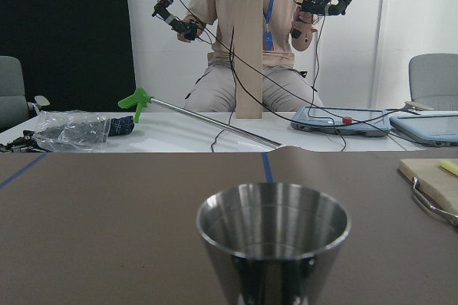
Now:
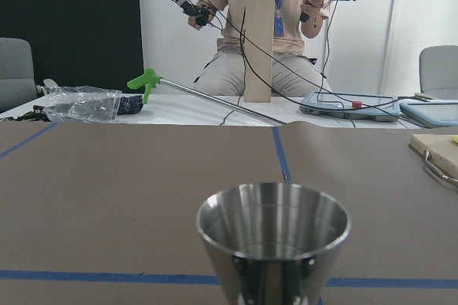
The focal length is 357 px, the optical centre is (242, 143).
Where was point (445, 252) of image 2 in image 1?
[432, 294]
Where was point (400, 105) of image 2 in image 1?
[390, 119]
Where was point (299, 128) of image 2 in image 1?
[289, 153]
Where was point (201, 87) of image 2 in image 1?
[192, 104]
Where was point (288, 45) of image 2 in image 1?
[279, 59]
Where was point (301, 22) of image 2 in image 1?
[291, 37]
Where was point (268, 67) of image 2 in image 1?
[259, 84]
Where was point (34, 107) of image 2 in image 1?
[24, 132]
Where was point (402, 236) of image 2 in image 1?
[390, 276]
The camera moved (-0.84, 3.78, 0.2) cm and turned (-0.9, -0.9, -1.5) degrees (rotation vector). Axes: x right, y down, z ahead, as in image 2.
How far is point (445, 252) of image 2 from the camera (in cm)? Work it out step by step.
Same point in image 1: (432, 294)
Lens distortion: small
Without the rotation = (432, 294) rotated by (0.9, 0.9, 1.5) degrees = (434, 294)
Parallax in y = 294 - 252 = 42 px
Pixels from centre = 294 - 143 = 151 px
Depth = (focal length · move down - pixels from centre · move ahead) / parallax = (357 · 3.78 - 151 · 0.2) / 42 = (1349.46 - 30.2) / 42 = 1319.26 / 42 = 31.4 cm
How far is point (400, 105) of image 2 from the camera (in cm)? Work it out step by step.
Same point in image 1: (390, 119)
Lens distortion: small
Without the rotation = (390, 119) rotated by (0.9, 0.9, 1.5) degrees = (397, 117)
Parallax in y = 117 - 105 = 12 px
Pixels from centre = 117 - 143 = -26 px
Depth = (focal length · move down - pixels from centre · move ahead) / parallax = (357 · 3.78 - (-26) · 0.2) / 12 = (1349.46 - (-5.2)) / 12 = 1354.66 / 12 = 112.9 cm
